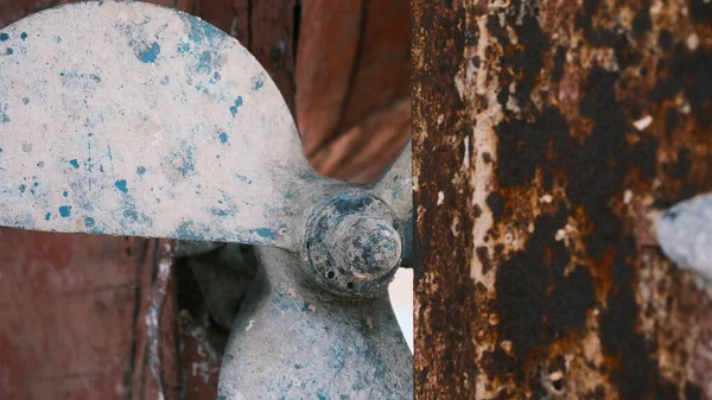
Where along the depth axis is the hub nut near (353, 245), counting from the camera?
roughly 5.4ft
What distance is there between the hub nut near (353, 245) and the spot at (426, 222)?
roughly 1.0ft
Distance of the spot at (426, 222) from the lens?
roughly 4.4ft
